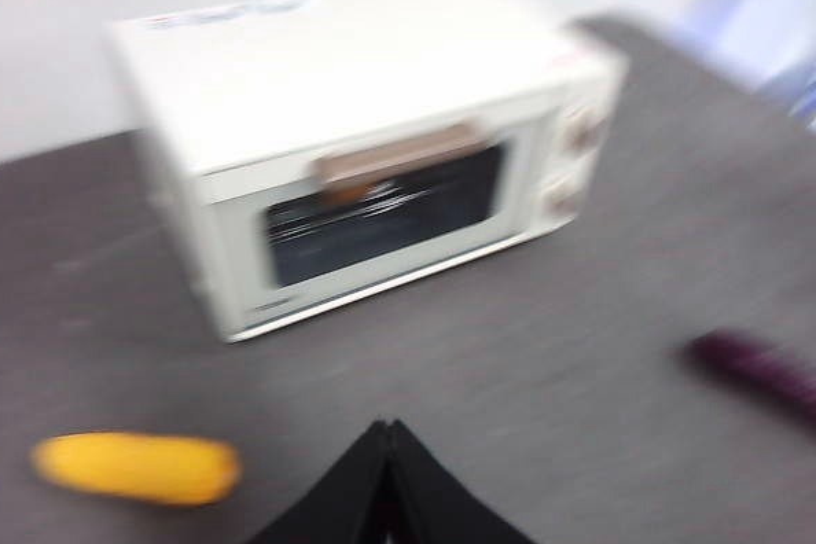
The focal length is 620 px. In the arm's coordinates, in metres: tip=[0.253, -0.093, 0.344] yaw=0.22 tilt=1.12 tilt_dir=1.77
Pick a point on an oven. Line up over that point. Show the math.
Oven: pixel (361, 151)
Spot straight below the gripper: below the picture
Offset right in the picture ≈ -0.012 m
Offset up in the picture ≈ 0.312 m
Picture right, in the arm's axes = (cos(yaw), sin(yaw)) = (cos(0.22), sin(0.22)) = (0.976, 0.218)
Picture up, in the arm's axes = (-sin(yaw), cos(yaw)) = (-0.218, 0.976)
Move = offset right × picture right + offset up × picture up = -0.012 × (0.976, 0.218) + 0.312 × (-0.218, 0.976) = (-0.080, 0.302) m
Goal = tip + move = (0.253, -0.093) + (-0.080, 0.302) = (0.173, 0.209) m
Length of the move = √((-0.080)² + 0.302²) = 0.312 m
Lined up before the move (within 0.02 m)? 0.312 ≥ 0.02, so no
